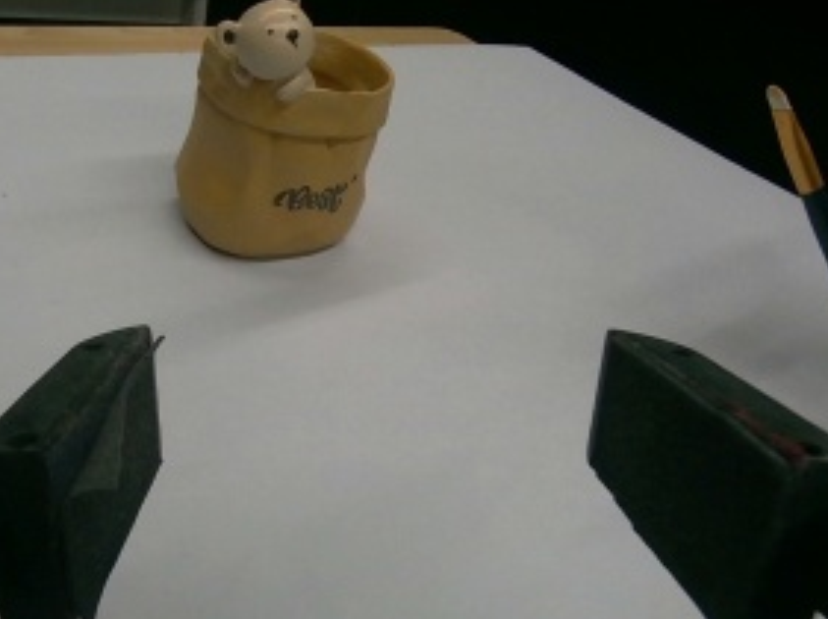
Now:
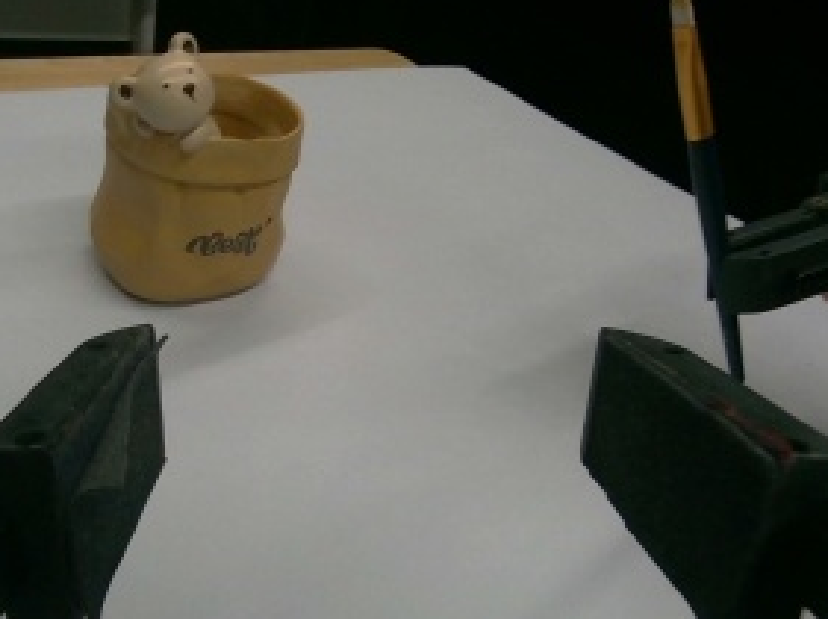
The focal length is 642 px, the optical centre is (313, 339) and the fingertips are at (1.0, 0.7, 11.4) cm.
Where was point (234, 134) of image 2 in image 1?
[328, 86]
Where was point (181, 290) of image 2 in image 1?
[264, 245]
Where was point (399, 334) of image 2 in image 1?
[476, 300]
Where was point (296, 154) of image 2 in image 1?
[385, 111]
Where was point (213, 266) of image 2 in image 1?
[298, 221]
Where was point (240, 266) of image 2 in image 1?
[323, 223]
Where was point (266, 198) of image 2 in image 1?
[354, 155]
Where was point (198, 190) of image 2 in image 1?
[290, 142]
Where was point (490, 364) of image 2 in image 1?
[559, 342]
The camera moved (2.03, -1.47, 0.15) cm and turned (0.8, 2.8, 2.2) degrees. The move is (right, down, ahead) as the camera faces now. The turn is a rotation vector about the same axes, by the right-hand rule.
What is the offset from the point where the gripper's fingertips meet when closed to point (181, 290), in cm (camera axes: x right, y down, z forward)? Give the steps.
Match in image 1: (264, 245)
Lens distortion: small
Corrected for the turn = (264, 245) rotated by (-0.8, -2.8, -2.2) degrees = (229, 256)
Shift in x = 229 - 181 = 48 px
Pixels from centre = 229 - 313 = -84 px
Depth = (focal length * move right - pixels from centre * move ahead) / shift = (642 * 2.03 - (-84) * 0.15) / 48 = (1303.26 - (-12.6)) / 48 = 1315.86 / 48 = 27.4 cm
Right of the camera = (x - centre x) * depth / focal length = (181 - 313) * 27.4 / 642 = -5.6 cm
Down from the camera = (y - centre y) * depth / focal length = (290 - 339) * 27.4 / 642 = -2.1 cm
Offset = (right, down, depth) - fingertips = (-5.6, -2.1, 27.4) - (1.0, 0.7, 11.4) = (-6.6, -2.8, 16.0) cm
Is that point where the fingertips would close? no
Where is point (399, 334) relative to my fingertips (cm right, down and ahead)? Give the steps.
Match in image 1: (476, 300)
Lens distortion: small
Corrected for the turn = (476, 300) rotated by (-0.8, -2.8, -2.2) degrees = (441, 304)
Shift in x = 441 - 399 = 42 px
Pixels from centre = 441 - 313 = 128 px
Depth = (focal length * move right - pixels from centre * move ahead) / shift = (642 * 2.03 - 128 * 0.15) / 42 = (1303.26 - 19.2) / 42 = 1284.06 / 42 = 30.6 cm
Right of the camera = (x - centre x) * depth / focal length = (399 - 313) * 30.6 / 642 = 4.1 cm
Down from the camera = (y - centre y) * depth / focal length = (334 - 339) * 30.6 / 642 = -0.2 cm
Offset = (right, down, depth) - fingertips = (4.1, -0.2, 30.6) - (1.0, 0.7, 11.4) = (3.1, -0.9, 19.2) cm
Is that point where the fingertips would close? no
